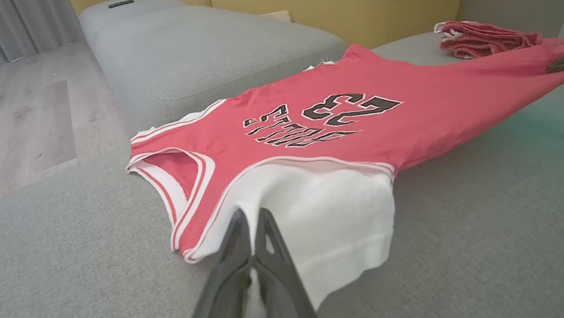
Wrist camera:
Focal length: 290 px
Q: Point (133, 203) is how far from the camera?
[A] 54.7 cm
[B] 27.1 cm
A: B
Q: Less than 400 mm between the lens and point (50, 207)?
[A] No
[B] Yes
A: B
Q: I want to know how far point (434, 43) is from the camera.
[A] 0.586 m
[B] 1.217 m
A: A
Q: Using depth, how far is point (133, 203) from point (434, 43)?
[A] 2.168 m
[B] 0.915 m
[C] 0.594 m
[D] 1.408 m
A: C
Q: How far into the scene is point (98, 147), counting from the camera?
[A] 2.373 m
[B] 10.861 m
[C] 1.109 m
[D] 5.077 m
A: C
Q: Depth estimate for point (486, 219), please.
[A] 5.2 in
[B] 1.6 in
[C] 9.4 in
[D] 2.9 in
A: C
